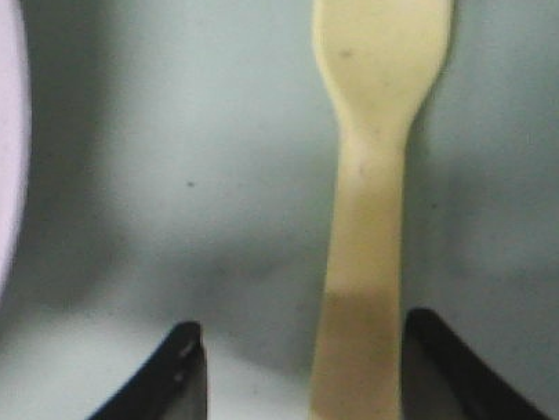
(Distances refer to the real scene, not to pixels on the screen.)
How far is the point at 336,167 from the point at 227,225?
0.99 inches

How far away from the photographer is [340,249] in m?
0.131

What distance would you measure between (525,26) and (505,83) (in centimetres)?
1.1

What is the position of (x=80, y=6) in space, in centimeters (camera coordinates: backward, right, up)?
(-13.0, -3.8, 3.9)

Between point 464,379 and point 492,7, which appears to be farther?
point 492,7

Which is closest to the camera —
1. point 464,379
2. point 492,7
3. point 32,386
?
point 464,379

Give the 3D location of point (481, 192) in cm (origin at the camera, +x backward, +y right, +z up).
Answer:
(-13.5, 4.0, 0.3)

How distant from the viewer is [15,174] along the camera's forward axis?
0.357ft

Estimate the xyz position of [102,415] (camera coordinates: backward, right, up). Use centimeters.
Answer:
(-8.5, -2.1, -2.5)

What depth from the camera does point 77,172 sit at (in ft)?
0.450

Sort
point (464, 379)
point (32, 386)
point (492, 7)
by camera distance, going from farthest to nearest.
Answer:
point (32, 386) > point (492, 7) > point (464, 379)

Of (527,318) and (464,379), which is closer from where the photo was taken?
(464,379)

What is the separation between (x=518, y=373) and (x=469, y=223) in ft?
0.110

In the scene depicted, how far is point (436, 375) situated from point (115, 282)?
0.245 feet

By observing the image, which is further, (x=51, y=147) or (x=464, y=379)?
(x=51, y=147)

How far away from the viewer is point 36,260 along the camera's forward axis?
14.1 centimetres

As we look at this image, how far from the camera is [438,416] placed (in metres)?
0.092

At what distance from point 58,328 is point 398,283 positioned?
2.78 inches

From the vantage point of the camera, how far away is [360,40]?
12.6cm

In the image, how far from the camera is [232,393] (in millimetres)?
146

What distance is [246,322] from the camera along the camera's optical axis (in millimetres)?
143

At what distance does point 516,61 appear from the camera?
129 millimetres

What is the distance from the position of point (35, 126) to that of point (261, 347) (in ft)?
0.210
